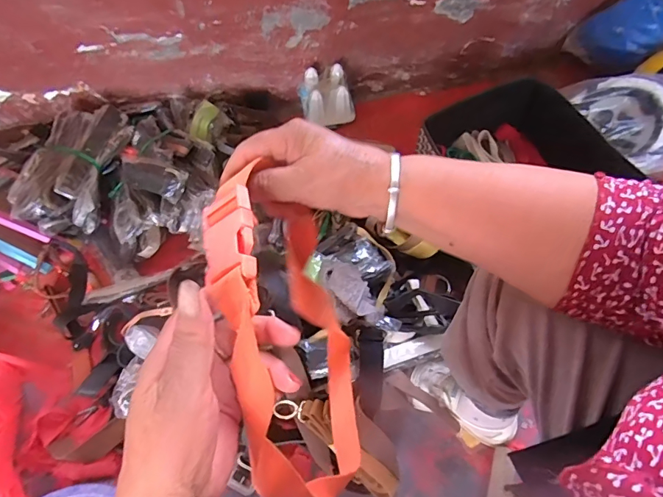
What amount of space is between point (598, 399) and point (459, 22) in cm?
95.5

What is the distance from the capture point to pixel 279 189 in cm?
30.1

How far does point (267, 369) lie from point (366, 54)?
3.240 feet

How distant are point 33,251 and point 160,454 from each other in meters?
0.773

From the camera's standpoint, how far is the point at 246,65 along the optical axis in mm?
1035

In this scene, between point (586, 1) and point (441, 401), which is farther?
point (586, 1)

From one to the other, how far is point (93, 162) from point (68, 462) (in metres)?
0.571

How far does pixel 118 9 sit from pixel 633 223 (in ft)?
3.215

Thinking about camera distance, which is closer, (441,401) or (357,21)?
(441,401)

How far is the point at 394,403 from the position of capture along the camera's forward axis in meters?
0.688

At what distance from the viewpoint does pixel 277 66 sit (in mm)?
1051

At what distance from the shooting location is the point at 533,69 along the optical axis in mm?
1142

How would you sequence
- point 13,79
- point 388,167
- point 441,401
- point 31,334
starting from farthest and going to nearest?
point 13,79
point 31,334
point 441,401
point 388,167

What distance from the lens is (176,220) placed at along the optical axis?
2.726ft

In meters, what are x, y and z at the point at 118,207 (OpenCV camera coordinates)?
(-0.429, -0.082, 0.867)

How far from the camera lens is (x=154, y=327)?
73.4cm

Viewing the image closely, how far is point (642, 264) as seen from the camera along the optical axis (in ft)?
0.953

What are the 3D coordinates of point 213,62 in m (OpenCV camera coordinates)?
(-0.277, -0.437, 1.012)

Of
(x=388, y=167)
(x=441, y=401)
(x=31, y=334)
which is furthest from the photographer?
(x=31, y=334)

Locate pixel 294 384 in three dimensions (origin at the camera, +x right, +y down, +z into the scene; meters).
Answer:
(-0.022, 0.081, 0.255)

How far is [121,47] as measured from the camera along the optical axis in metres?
0.946

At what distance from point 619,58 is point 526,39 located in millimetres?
223

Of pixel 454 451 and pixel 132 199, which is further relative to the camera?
pixel 132 199
